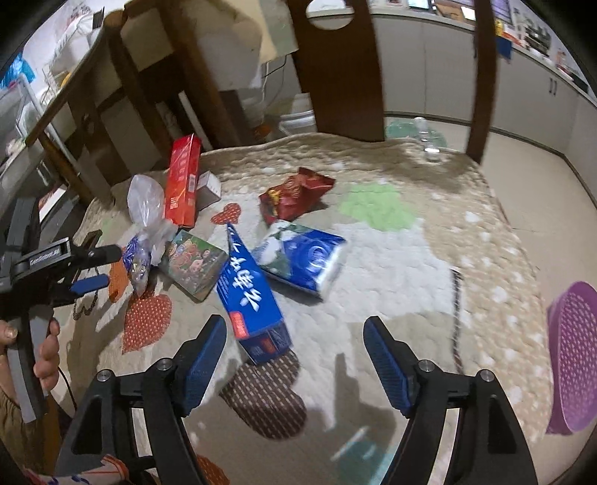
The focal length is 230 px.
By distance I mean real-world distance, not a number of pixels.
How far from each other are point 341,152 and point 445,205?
0.153 metres

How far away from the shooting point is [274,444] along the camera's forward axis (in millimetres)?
128

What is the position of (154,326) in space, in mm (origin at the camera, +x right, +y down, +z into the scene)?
(-153, 76, 211)

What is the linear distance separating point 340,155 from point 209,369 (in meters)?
0.292

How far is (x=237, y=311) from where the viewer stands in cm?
15.0

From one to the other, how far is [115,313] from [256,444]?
0.251 meters

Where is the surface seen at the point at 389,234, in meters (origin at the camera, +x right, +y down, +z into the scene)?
(0.095, -0.023, 0.214)

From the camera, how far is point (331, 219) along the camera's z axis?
0.244 m

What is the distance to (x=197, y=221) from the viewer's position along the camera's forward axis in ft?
0.973

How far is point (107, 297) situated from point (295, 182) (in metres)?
0.321

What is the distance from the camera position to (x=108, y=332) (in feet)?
0.732

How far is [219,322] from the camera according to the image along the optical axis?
0.106 metres

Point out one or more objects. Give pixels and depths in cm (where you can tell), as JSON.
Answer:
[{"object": "quilted mat", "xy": [392, 261], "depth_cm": 19.7}, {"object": "green printed box", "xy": [194, 261], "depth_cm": 22.6}, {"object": "clear plastic bag", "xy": [146, 198]}, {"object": "red snack bag", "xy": [295, 194], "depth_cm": 23.8}, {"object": "purple mesh basket", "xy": [575, 358]}, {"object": "blue-and-white tissue pack", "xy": [302, 257], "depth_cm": 18.8}]

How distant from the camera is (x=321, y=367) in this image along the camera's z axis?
16.0cm

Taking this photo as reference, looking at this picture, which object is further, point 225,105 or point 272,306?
point 225,105

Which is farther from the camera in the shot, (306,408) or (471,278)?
(471,278)

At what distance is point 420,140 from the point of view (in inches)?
11.16

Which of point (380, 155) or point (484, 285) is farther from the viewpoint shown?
point (380, 155)
